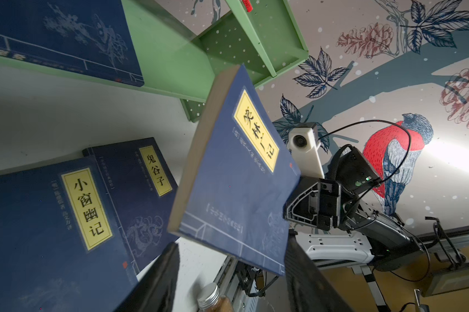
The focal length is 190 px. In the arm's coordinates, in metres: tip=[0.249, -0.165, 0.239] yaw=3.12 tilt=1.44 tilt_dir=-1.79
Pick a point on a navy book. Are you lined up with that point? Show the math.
Navy book: at (53, 24)
Where the gripper would land if lowered straight down: (25, 311)
Error right in the image ≈ -0.138 m (measured in the arm's xy plane; from this camera angle, the point appears right of the landing spot)
Error up in the image ≈ 0.140 m
Image right, in the arm's axes = (cos(yaw), sin(yaw)) = (cos(3.12), sin(3.12)) = (-1.000, 0.022)
Image up, in the arm's axes = (-sin(yaw), cos(yaw)) = (-0.022, -1.000)
Move = error right × image right + error up × image up = -0.138 × (-1.000, 0.022) + 0.140 × (-0.022, -1.000) = (0.135, -0.143) m
New position = tip + move = (0.249, -0.165) + (0.135, -0.143) = (0.384, -0.308) m
Length of the move = √(0.135² + (-0.143)²) = 0.197 m
Lined up (within 0.02 m)? 0.197 ≥ 0.02, so no
